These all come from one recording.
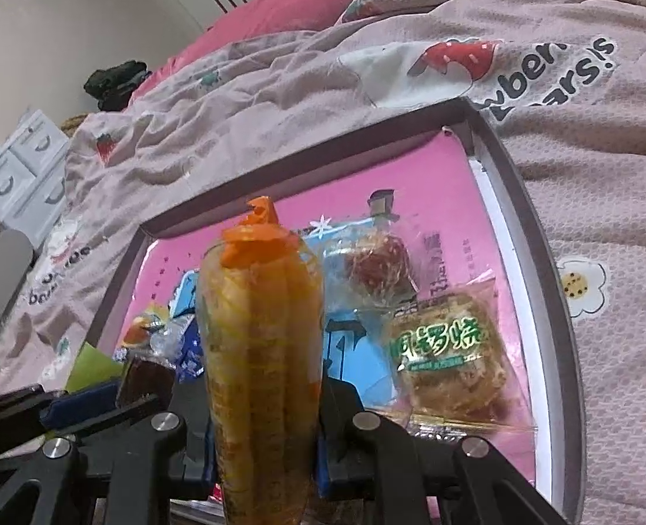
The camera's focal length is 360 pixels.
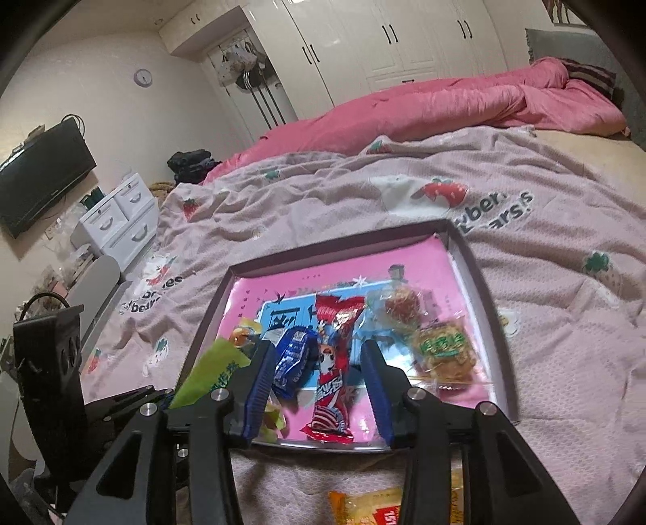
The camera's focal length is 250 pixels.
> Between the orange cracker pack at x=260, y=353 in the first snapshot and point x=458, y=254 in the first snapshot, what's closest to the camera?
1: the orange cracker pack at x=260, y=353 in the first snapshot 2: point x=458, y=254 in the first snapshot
1: the orange cracker pack at x=260, y=353 in the first snapshot
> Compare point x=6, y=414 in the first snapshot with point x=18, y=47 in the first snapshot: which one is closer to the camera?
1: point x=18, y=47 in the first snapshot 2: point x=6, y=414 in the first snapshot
2: point x=6, y=414 in the first snapshot
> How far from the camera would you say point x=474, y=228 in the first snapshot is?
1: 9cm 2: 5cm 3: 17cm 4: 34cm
3: 17cm
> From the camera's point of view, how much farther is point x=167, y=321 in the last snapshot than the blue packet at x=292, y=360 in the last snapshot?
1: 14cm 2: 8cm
1: 14cm
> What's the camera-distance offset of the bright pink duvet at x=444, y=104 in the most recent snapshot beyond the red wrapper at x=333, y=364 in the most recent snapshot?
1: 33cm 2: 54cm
1: 33cm
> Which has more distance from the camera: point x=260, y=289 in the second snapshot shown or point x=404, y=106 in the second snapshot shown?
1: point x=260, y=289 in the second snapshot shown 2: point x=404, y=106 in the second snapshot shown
2: point x=404, y=106 in the second snapshot shown
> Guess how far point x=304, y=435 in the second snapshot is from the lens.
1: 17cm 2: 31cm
1: 17cm
